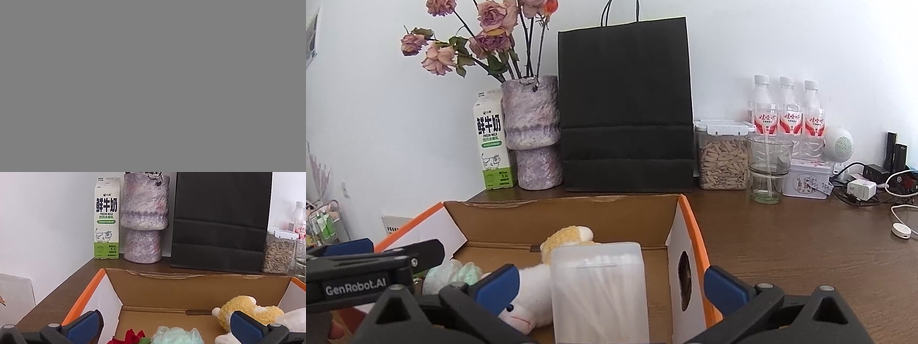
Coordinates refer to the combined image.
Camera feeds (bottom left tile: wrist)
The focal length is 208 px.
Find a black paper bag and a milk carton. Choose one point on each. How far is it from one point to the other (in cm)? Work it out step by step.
Black paper bag: at (222, 212), depth ≈ 50.9 cm
Milk carton: at (107, 217), depth ≈ 54.8 cm
Difference across the image ≈ 30.6 cm
Depth difference = 54.8 - 50.9 = 3.9 cm
Total distance = √(difference across the image² + depth difference²) = √(30.6² + 3.9²) = 30.8 cm
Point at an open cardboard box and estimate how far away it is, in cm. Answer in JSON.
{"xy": [203, 287], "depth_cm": 32.2}
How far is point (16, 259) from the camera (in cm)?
71.9
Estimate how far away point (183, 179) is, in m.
0.496
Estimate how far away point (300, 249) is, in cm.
49.7
